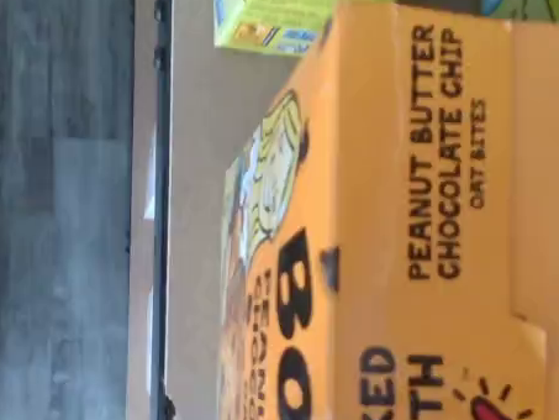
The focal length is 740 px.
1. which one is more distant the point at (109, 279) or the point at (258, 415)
The point at (109, 279).
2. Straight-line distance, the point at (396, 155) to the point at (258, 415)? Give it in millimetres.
Roughly 74 millimetres.
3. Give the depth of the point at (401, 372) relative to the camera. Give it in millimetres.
Roughly 133 millimetres.
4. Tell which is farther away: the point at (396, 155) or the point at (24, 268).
The point at (24, 268).
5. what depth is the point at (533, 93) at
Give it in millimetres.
Roughly 148 millimetres.
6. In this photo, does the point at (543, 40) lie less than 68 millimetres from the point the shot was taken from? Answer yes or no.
No.
